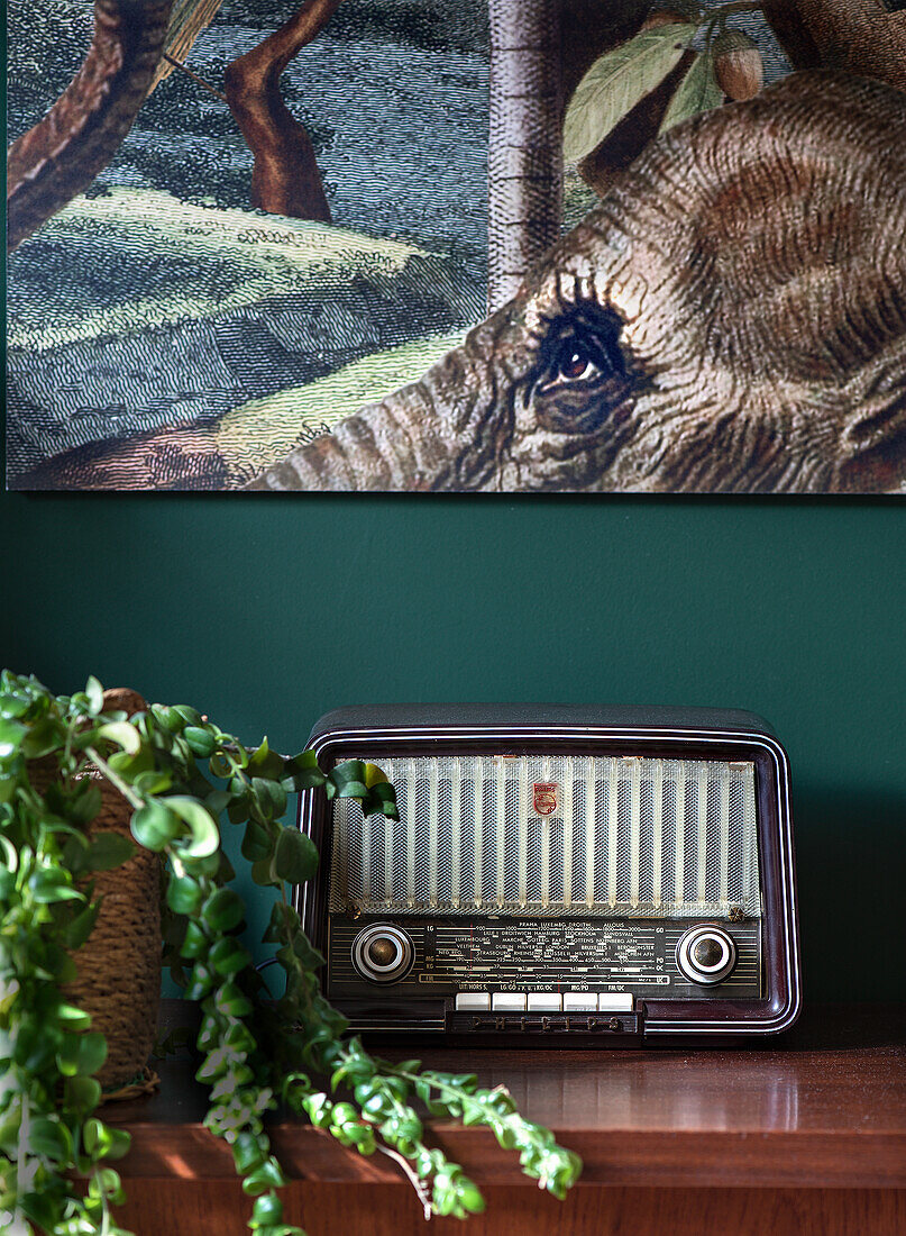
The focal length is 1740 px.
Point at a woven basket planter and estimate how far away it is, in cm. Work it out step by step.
Location: (119, 936)
Opposite edges: (108, 691), (126, 1080)
Apparent size = √((126 - 108)² + (1080 - 691)²) = 389 px
Real size ≈ 21.2 cm
Depth = focal length × real size / apparent size = 1740 × 21.2 / 389 = 94.8 cm
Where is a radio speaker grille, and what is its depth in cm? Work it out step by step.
Location: (554, 837)
Opposite edges: (335, 844), (753, 833)
Apparent size = √((753 - 335)² + (844 - 833)²) = 418 px
Real size ≈ 25.1 cm
Depth = focal length × real size / apparent size = 1740 × 25.1 / 418 = 104.5 cm
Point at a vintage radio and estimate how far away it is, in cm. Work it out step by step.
Location: (557, 875)
Opposite edges: (323, 864), (794, 882)
Apparent size = √((794 - 323)² + (882 - 864)²) = 471 px
Real size ≈ 28.1 cm
Depth = focal length × real size / apparent size = 1740 × 28.1 / 471 = 103.8 cm
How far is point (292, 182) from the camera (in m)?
1.259
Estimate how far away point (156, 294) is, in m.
1.262
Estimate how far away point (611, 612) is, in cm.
126.9
